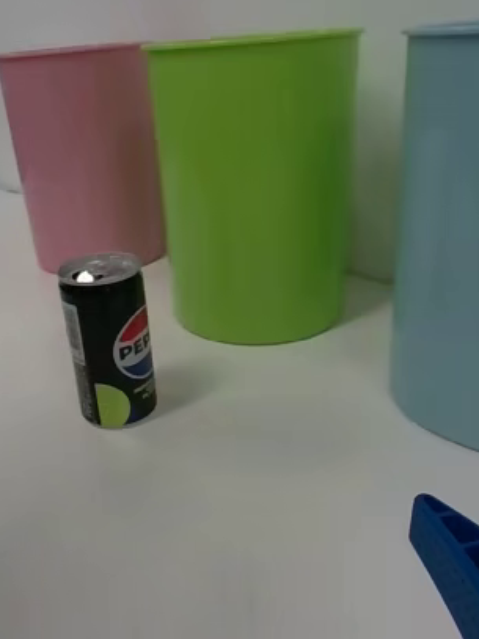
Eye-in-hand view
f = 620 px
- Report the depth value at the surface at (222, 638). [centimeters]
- 25.5 centimeters or so.
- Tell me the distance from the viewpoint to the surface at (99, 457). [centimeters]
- 36.8 centimeters from the camera.
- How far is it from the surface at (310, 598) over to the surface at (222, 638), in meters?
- Close to 0.044 meters.
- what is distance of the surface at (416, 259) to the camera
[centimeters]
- It's 35.9 centimeters away.
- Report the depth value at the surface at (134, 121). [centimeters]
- It's 61.3 centimeters away.
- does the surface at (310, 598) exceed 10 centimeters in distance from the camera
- Yes
